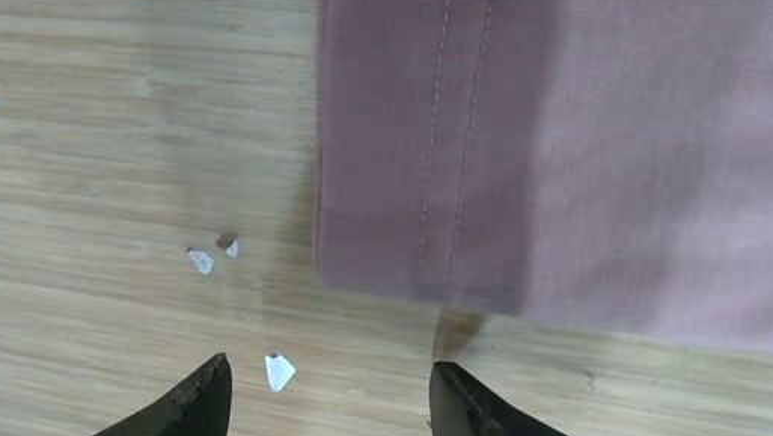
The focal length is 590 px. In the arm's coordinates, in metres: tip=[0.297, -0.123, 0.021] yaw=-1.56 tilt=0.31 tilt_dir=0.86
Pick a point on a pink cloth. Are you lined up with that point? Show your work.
Pink cloth: pixel (576, 125)
Spot straight below the gripper: (345, 339)
Gap right in the image: about 0.045 m
Gap up in the image: about 0.066 m
Image right, in the arm's axes = (cos(yaw), sin(yaw)) = (cos(-1.56), sin(-1.56)) = (0.011, -1.000)
Image up, in the arm's axes = (-sin(yaw), cos(yaw)) = (1.000, 0.011)
Move = gap right * image right + gap up * image up = 0.045 * (0.011, -1.000) + 0.066 * (1.000, 0.011) = (0.066, -0.044) m
New position = tip + move = (0.297, -0.123) + (0.066, -0.044) = (0.363, -0.167) m
Length of the move = sqrt(0.066^2 + (-0.044)^2) = 0.079 m
Lined up (within 0.02 m)? 0.079 >= 0.02, so no
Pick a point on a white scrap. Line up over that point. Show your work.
White scrap: pixel (281, 370)
Spot straight below the gripper: (345, 339)
Gap right in the image: about -0.019 m
Gap up in the image: about -0.017 m
Image right, in the arm's axes = (cos(yaw), sin(yaw)) = (cos(-1.56), sin(-1.56)) = (0.011, -1.000)
Image up, in the arm's axes = (-sin(yaw), cos(yaw)) = (1.000, 0.011)
Move = gap right * image right + gap up * image up = -0.019 * (0.011, -1.000) + (-0.017) * (1.000, 0.011) = (-0.017, 0.019) m
New position = tip + move = (0.297, -0.123) + (-0.017, 0.019) = (0.280, -0.104) m
Length of the move = sqrt((-0.017)^2 + 0.019^2) = 0.025 m
Lined up to begin with (within 0.02 m)? 0.025 >= 0.02, so no
